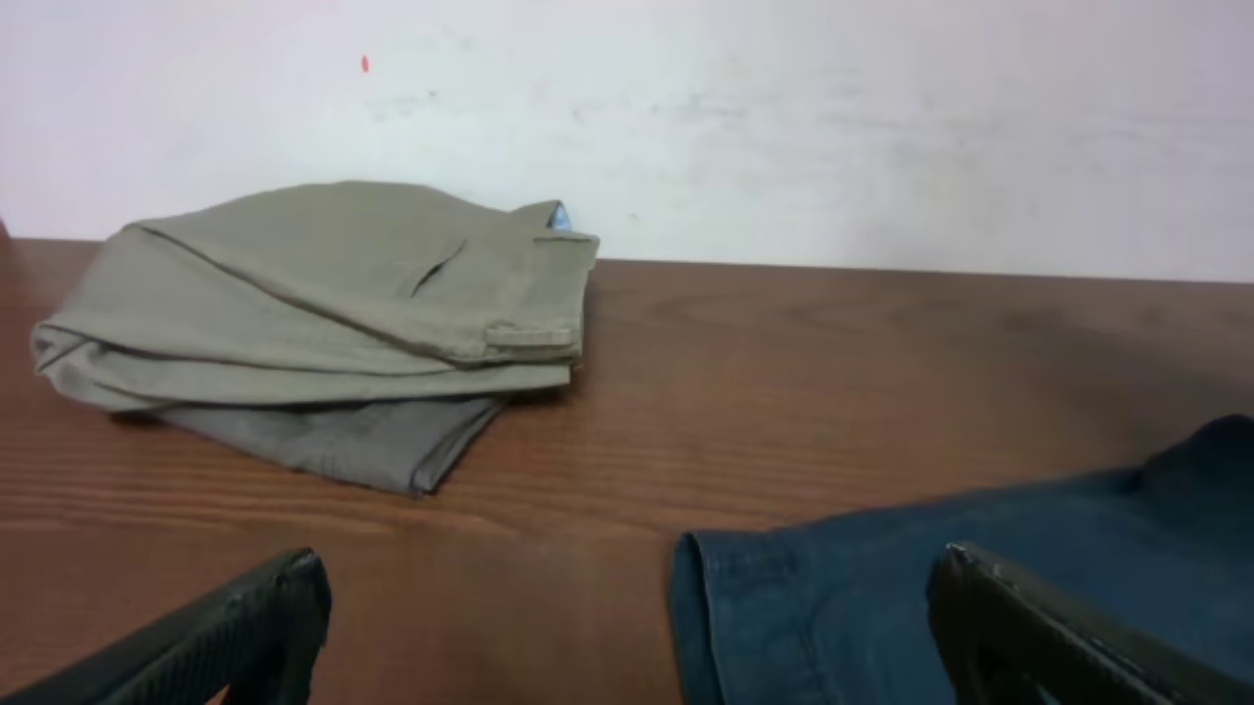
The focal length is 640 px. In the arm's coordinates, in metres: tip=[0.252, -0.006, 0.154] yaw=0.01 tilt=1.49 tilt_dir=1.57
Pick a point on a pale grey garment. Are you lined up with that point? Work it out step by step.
Pale grey garment: pixel (345, 292)
Where the gripper would land if it went straight down: below the image
Offset right in the image ≈ -0.165 m
Offset up in the image ≈ 0.285 m
Image right, in the arm's axes = (cos(yaw), sin(yaw)) = (cos(0.01), sin(0.01)) = (1.000, 0.010)
Image up, in the arm's axes = (-sin(yaw), cos(yaw)) = (-0.010, 1.000)
Move = offset right · image right + offset up · image up = -0.165 · (1.000, 0.010) + 0.285 · (-0.010, 1.000) = (-0.168, 0.283) m
Target = tip + move = (0.252, -0.006) + (-0.168, 0.283) = (0.084, 0.277) m
Length of the move = √((-0.168)² + 0.283²) = 0.329 m
Lined up (within 0.02 m)? 0.329 ≥ 0.02, so no
